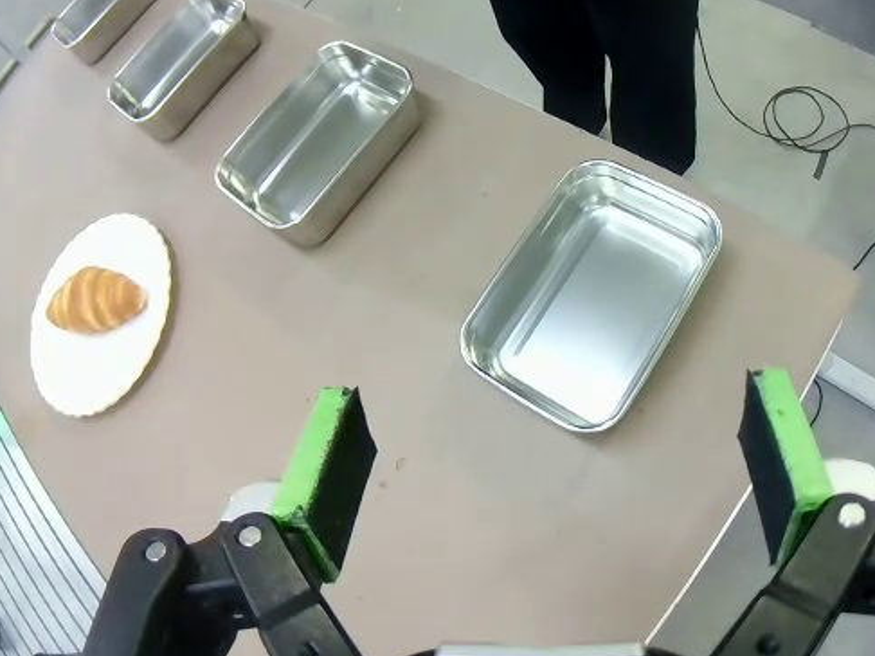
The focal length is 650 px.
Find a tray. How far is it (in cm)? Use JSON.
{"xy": [573, 323], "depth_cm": 49.1}
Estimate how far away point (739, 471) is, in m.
0.424
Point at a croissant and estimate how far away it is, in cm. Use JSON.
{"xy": [99, 300], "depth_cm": 53.8}
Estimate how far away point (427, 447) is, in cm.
46.6
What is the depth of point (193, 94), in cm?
63.7
